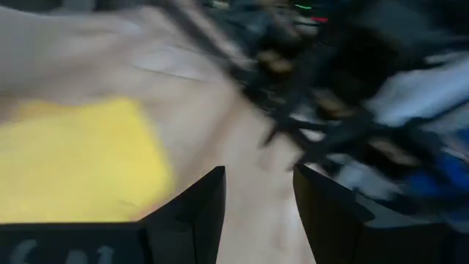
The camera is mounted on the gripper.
Query: What distance along the pointing axis separates the jaws from the yellow towel at (85, 171)? A rough figure will do. Write numbers in words.
Result: nine centimetres
Query: For alignment with the yellow towel at (85, 171), would you move the gripper left or right?
Result: left
